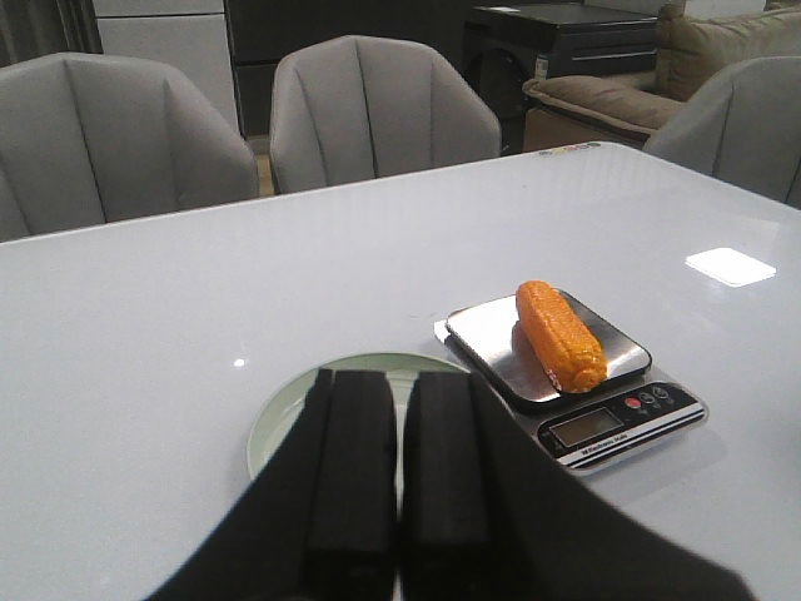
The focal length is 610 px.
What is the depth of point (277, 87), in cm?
117.4
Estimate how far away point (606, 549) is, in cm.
6.7
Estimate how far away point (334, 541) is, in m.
0.072
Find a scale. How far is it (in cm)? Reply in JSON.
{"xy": [596, 428], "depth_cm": 46.1}
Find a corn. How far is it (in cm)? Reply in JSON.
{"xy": [568, 351], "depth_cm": 46.0}
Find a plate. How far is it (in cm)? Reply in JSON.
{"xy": [402, 368], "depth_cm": 53.1}
